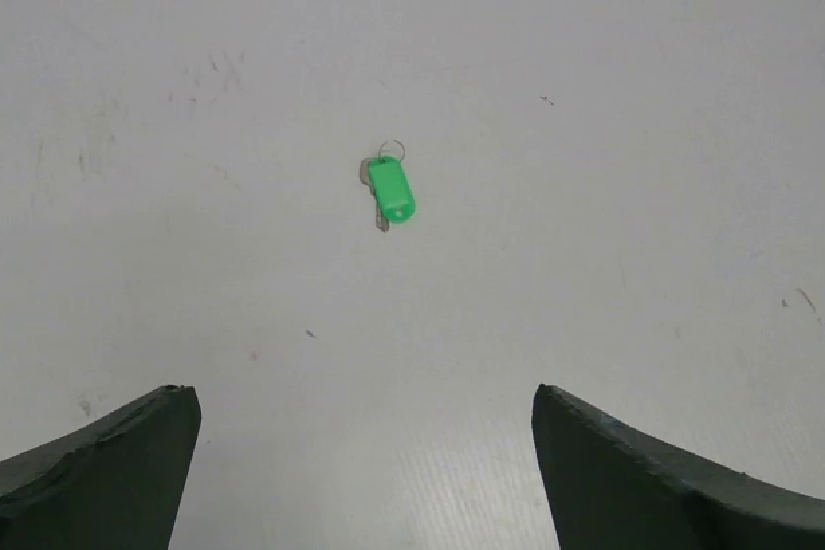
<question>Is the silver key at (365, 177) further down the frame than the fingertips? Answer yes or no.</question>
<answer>no</answer>
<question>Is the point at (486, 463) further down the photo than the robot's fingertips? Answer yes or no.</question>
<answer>yes</answer>
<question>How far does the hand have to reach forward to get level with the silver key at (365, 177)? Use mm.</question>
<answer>238 millimetres</answer>
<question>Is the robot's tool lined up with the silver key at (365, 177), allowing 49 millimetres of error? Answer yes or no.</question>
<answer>no</answer>
